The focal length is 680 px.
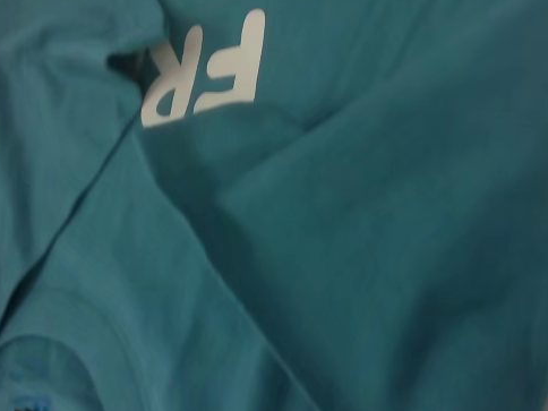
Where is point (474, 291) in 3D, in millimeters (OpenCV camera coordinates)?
(62, 27, 210)

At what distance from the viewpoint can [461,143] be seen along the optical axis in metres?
0.222

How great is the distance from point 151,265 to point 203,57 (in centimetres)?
9.7

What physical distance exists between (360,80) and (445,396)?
11.7 centimetres

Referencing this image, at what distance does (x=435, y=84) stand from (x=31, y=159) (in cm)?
22.5

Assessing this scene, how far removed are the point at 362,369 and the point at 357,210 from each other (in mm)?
55

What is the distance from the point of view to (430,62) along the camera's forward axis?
23.8 cm

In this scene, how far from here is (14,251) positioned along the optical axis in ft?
1.164

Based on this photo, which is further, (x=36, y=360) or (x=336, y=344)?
(x=36, y=360)

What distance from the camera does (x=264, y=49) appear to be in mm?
290

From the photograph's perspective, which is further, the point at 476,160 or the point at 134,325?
the point at 134,325

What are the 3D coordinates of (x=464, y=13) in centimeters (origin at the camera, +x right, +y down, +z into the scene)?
(6.5, -6.5, 23.5)

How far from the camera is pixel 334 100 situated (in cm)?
26.1

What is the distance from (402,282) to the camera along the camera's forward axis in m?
0.221

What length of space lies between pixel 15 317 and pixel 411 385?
217 millimetres

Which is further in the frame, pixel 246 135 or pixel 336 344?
pixel 246 135

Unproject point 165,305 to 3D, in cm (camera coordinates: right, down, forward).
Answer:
(-4.5, 4.1, 28.3)

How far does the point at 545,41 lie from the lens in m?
0.212

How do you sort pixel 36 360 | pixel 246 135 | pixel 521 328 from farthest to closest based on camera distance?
pixel 36 360 > pixel 246 135 > pixel 521 328

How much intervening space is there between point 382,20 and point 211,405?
156 mm

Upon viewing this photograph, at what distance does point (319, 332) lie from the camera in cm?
23.5

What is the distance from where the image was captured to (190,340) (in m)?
0.269

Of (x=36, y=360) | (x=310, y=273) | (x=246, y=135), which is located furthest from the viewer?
(x=36, y=360)
